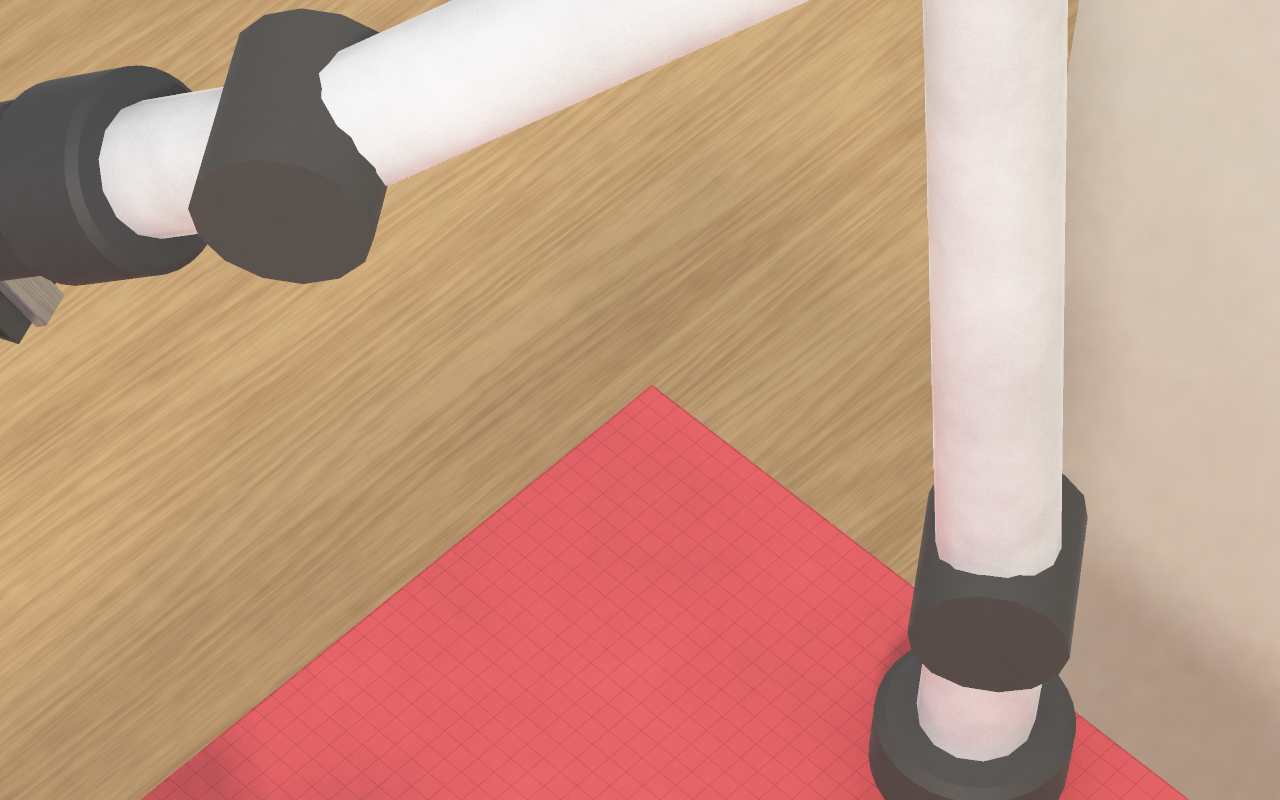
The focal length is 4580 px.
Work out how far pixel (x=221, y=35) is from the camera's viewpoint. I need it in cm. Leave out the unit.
292
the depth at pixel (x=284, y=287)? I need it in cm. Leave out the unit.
280
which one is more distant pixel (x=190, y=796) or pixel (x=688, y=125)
pixel (x=688, y=125)
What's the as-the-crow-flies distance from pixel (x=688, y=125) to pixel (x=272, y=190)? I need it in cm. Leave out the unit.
153
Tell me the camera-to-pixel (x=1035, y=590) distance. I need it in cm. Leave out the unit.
159
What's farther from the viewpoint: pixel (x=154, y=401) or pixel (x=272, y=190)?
pixel (x=154, y=401)
